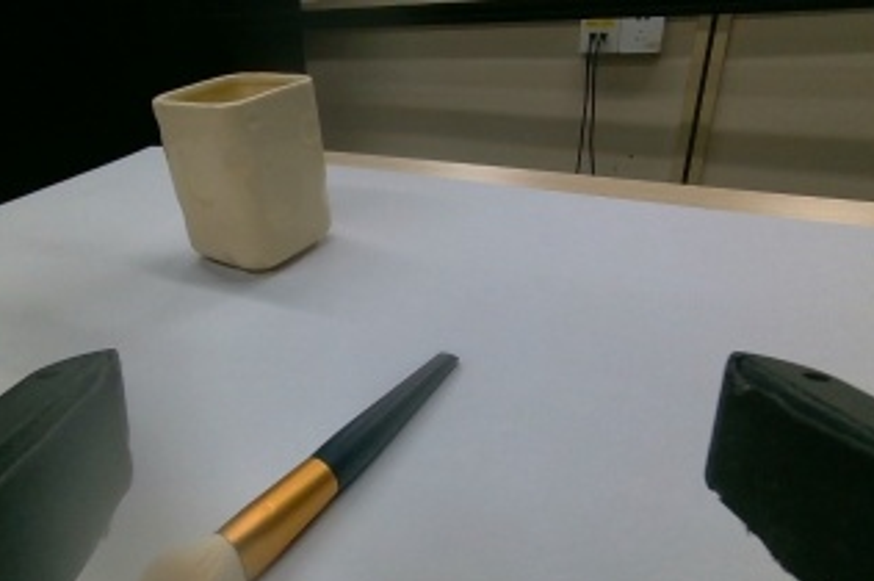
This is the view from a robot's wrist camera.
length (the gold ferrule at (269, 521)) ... 43 millimeters
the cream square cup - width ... 95 millimeters
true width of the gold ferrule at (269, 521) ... 18 millimeters
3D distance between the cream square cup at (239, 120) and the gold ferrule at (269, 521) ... 231 millimeters
